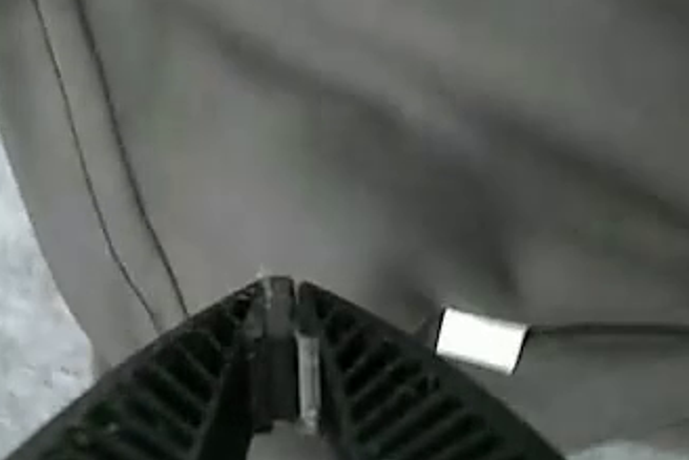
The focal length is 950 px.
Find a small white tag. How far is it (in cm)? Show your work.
Pixel: (479, 339)
Edges: (437, 332), (521, 350)
Size in the image = √((521 - 437)² + (350 - 332)²) = 86 px
Actual size ≈ 1.4 cm
Depth = focal length · actual size / size in the image = 950 · 1.4 / 86 = 15.5 cm
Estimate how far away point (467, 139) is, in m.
0.15
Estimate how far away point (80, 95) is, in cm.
16.0
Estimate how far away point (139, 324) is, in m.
0.17
